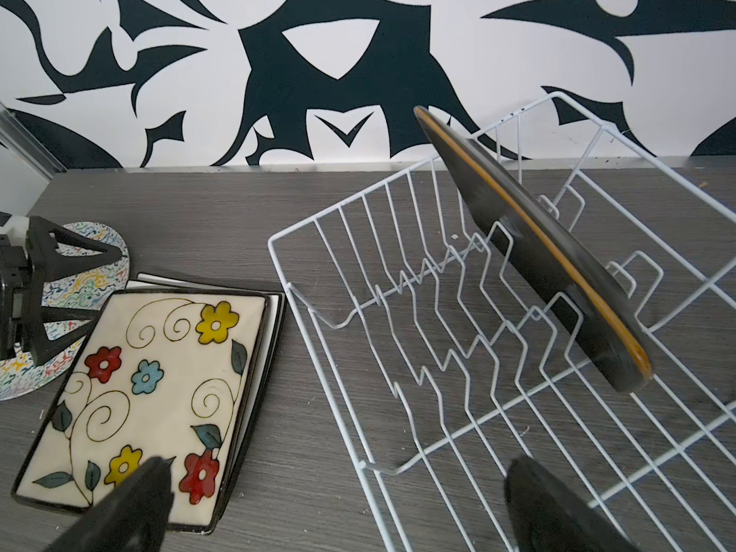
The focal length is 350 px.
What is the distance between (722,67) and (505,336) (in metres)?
0.352

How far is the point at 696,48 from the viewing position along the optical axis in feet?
1.278

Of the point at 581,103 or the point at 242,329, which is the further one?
the point at 581,103

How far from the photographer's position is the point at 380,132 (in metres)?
0.508

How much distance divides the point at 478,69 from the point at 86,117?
60.6 centimetres

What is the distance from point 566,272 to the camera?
0.174m

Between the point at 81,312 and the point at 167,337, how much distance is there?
0.117 metres

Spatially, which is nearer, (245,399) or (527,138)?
(245,399)

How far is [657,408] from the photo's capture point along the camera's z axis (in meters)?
0.327

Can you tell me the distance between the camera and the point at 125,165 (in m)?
0.623

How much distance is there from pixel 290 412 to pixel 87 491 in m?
0.189

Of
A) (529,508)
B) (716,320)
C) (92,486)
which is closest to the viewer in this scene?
(529,508)

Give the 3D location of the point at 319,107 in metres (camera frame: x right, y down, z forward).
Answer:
(-0.071, -0.221, 0.490)

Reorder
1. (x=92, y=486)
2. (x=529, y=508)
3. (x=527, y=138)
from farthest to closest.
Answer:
(x=527, y=138) → (x=92, y=486) → (x=529, y=508)

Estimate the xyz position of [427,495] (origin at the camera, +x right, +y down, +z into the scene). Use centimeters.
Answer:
(5.0, 17.8, 31.3)

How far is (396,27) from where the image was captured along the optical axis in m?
0.400

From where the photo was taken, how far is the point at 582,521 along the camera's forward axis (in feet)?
0.243

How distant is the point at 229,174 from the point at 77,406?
353 millimetres

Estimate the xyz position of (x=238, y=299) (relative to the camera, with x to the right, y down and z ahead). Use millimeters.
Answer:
(-148, 24, 389)

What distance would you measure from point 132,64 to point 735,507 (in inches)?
30.18

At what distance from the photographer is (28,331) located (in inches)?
13.54

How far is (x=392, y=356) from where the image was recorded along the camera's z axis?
14.79 inches

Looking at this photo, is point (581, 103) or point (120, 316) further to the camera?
point (581, 103)
